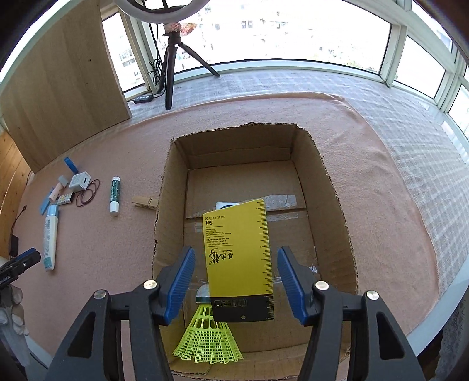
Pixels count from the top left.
### In a depth map where nearer surfaces are rendered brighter, which of the white charger or the yellow ruler card at pixel (x=235, y=232) would appear darker? Return JSON.
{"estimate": "the white charger"}

### To centre the white charger in the photo, should the camera be panned right or left? Return JSON.
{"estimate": "left"}

### If I poke the right side of the yellow ruler card at pixel (x=235, y=232), as seen in the image, does it move closer to the white charger? Return JSON.
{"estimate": "yes"}

